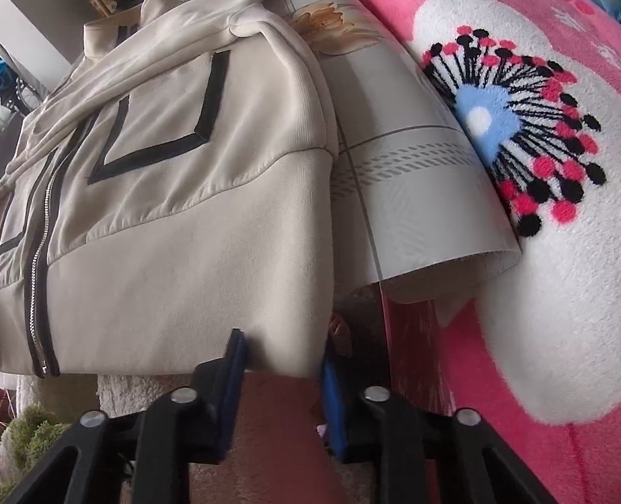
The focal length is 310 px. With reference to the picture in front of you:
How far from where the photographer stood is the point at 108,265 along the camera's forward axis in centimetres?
15.7

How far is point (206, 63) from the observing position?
22.2 centimetres

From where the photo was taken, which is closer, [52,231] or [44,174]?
[52,231]

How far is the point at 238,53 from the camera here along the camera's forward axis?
216 millimetres

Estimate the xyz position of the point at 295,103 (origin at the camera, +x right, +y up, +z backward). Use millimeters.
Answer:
(-6, 70, -135)

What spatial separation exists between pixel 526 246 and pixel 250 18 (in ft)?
0.807

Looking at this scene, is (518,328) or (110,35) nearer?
(518,328)

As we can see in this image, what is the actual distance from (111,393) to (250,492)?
0.348 ft

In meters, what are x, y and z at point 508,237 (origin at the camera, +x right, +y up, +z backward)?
(0.077, 0.006, -0.102)

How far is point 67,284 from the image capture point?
16.3 cm

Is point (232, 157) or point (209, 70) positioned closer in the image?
point (232, 157)

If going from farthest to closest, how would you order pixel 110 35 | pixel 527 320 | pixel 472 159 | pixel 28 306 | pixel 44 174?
pixel 110 35
pixel 44 174
pixel 28 306
pixel 472 159
pixel 527 320

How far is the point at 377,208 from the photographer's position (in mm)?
117

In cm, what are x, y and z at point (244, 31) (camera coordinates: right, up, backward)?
(-4.8, 18.1, -20.0)

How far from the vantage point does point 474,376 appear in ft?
0.415

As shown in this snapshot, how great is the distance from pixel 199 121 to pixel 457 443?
21.9 cm

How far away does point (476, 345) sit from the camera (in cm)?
12.8

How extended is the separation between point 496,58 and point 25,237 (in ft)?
1.248

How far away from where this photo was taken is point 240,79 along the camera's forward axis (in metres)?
0.198

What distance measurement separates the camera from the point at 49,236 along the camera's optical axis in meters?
0.187

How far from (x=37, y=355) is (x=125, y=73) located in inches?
11.18

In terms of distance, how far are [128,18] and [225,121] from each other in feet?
1.352

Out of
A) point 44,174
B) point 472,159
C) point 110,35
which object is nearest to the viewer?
point 472,159
